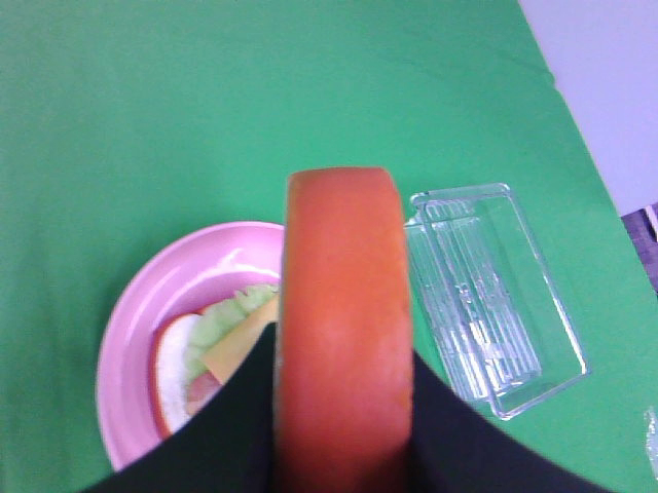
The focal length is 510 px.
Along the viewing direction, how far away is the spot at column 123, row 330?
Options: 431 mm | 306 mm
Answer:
306 mm
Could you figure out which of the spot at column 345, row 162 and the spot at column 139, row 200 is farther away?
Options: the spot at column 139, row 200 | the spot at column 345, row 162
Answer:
the spot at column 345, row 162
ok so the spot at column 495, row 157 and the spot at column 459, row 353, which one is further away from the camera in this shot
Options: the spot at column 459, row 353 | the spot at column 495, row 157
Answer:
the spot at column 495, row 157
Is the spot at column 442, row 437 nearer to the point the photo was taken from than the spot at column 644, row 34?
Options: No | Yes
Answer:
Yes
